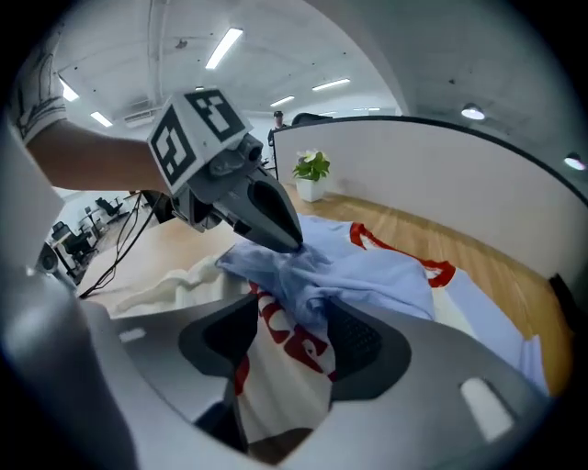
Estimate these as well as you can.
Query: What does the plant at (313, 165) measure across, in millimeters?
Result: About 83 millimeters.
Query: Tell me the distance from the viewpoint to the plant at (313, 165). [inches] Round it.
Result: About 13 inches.
